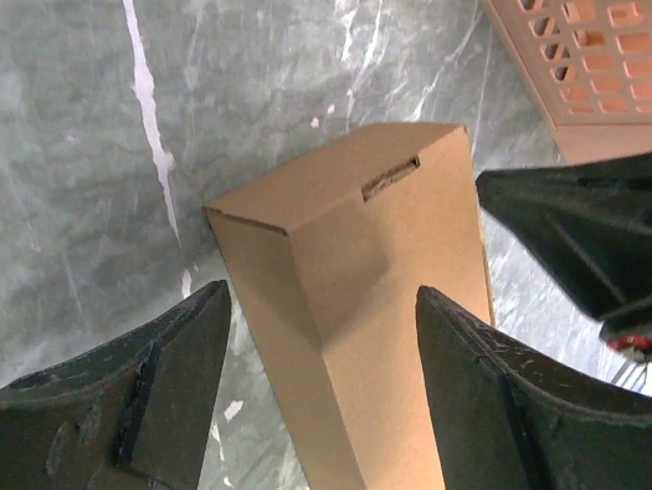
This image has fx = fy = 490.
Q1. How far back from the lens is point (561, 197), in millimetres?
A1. 192 millimetres

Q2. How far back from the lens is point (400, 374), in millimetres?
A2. 181 millimetres

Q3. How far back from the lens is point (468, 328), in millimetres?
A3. 110 millimetres

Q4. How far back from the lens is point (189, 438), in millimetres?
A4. 113 millimetres

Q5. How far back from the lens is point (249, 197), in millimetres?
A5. 168 millimetres

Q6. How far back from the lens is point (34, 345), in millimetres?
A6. 142 millimetres

